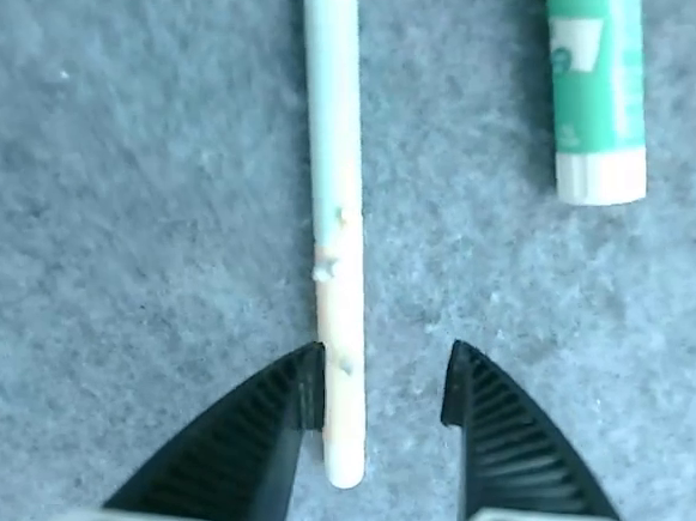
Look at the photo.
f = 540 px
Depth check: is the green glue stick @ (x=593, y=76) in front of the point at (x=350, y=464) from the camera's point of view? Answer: Yes
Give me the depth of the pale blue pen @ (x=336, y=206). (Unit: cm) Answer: Roughly 13.5 cm
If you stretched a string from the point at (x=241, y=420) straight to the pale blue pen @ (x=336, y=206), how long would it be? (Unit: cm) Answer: Roughly 5.8 cm
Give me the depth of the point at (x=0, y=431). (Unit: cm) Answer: Roughly 15.8 cm
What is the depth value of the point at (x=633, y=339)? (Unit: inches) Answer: Roughly 6.1 in
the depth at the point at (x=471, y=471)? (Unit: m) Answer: Roughly 0.085 m
